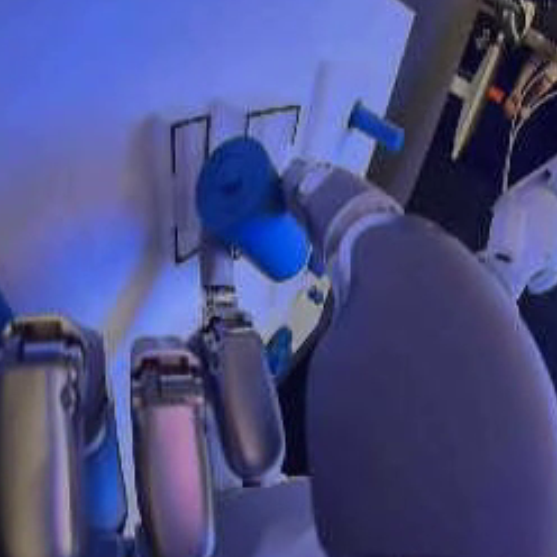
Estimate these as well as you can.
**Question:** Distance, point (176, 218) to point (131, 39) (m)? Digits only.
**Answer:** 0.063

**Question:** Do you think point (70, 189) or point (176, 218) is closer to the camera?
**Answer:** point (70, 189)

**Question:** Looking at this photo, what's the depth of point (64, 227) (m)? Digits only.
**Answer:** 0.096

